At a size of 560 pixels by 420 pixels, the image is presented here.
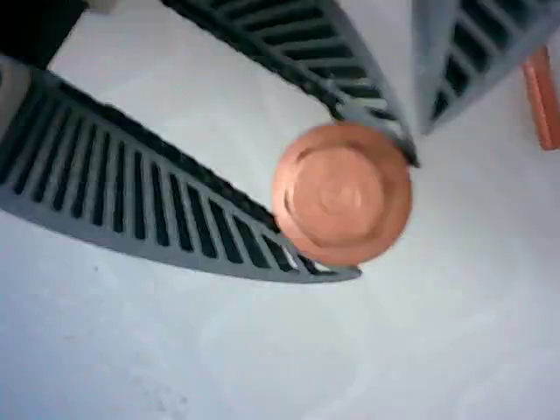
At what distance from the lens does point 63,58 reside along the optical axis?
342mm

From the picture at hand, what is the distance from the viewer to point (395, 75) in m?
0.32

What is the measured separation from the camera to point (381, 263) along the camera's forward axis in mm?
299

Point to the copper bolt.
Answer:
(342, 193)

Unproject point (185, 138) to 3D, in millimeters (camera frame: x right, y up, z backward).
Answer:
(-77, 58, -323)

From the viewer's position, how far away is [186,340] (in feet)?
0.95

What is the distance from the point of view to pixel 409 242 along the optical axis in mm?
302

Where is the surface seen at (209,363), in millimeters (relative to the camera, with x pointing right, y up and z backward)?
(-51, -111, -287)

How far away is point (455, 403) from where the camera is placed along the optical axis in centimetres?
27.5

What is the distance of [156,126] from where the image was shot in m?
0.33

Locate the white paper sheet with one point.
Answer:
(263, 367)

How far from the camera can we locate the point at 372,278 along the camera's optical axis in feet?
0.97
